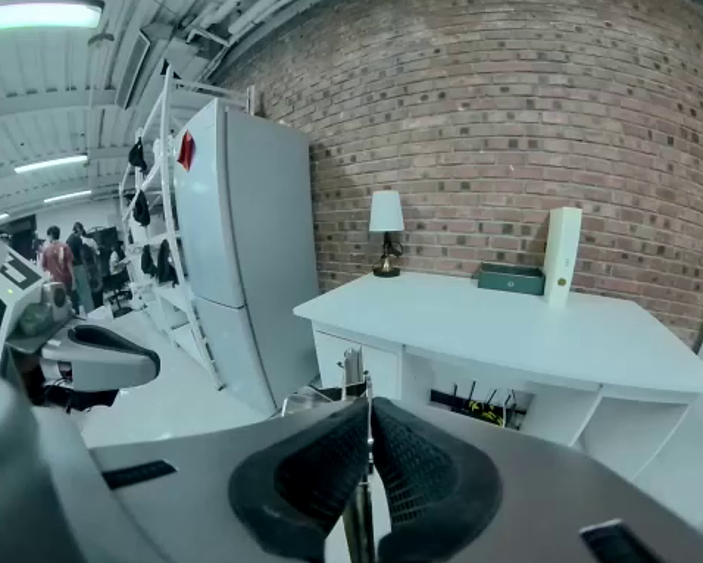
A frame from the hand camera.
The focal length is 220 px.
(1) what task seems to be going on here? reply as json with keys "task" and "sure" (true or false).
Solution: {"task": "unclear, the gripper is empty and facing a white desk", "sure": false}
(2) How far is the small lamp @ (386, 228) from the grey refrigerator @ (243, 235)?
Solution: approx. 60.2 cm
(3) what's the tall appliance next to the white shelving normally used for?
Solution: it's a fridge, used for keeping food and drinks cold.
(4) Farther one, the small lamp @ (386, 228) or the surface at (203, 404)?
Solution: the surface at (203, 404)
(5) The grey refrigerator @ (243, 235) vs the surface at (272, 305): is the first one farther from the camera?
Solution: nope
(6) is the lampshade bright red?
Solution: no, it's white
